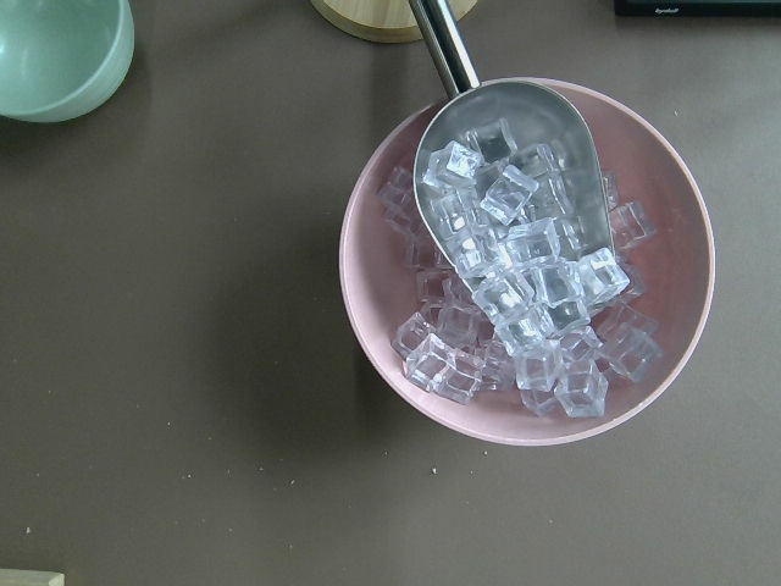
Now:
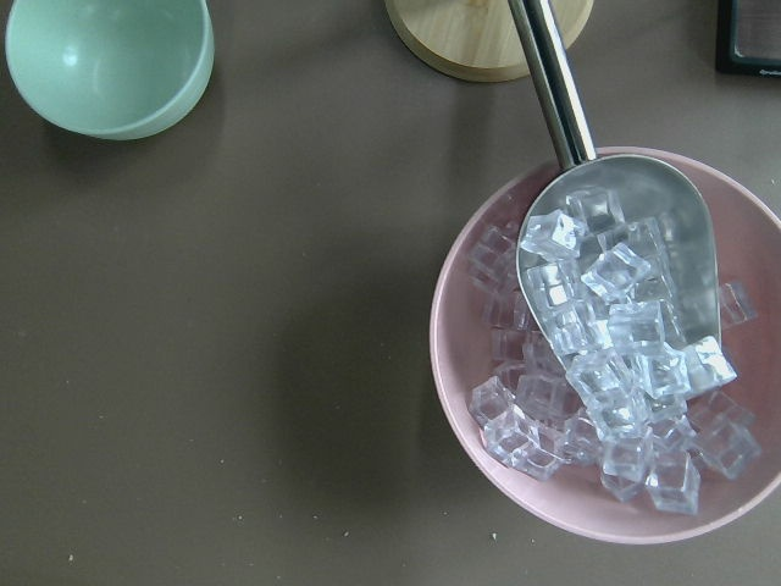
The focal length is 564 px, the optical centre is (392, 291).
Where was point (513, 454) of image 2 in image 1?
[435, 381]
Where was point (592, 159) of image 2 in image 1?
[475, 87]
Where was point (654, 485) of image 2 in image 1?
[564, 392]
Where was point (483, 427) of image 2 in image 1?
[406, 359]
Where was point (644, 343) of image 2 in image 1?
[542, 259]
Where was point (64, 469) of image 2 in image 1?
[16, 444]
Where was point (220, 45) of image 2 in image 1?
[143, 27]
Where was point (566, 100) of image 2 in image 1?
[447, 35]
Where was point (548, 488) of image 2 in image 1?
[471, 410]
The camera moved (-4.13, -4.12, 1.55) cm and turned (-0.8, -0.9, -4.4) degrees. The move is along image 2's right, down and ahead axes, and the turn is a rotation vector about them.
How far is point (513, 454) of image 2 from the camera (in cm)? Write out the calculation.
Same point in image 1: (435, 381)
Lens distortion: small
With the camera's turn undone = (435, 381) rotated by (0.8, 0.9, 4.4) degrees = (437, 376)
Disparity in y = 376 - 454 = -78 px
Pixels from centre = 376 - 291 = 85 px
Depth = (focal length × move down - pixels from centre × move ahead) / disparity = (564 × (-4.12) - 85 × 1.55) / (-78) = (-2323.68 - 131.75) / (-78) = -2455.43 / (-78) = 31.5 cm
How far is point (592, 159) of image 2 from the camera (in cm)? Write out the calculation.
Same point in image 1: (475, 87)
Lens distortion: small
With the camera's turn undone = (475, 87) rotated by (0.8, 0.9, 4.4) degrees = (500, 85)
Disparity in x = 500 - 592 = -92 px
Pixels from centre = 500 - 392 = 108 px
Depth = (focal length × move right - pixels from centre × move ahead) / disparity = (564 × (-4.13) - 108 × 1.55) / (-92) = (-2329.32 - 167.4) / (-92) = -2496.72 / (-92) = 27.1 cm
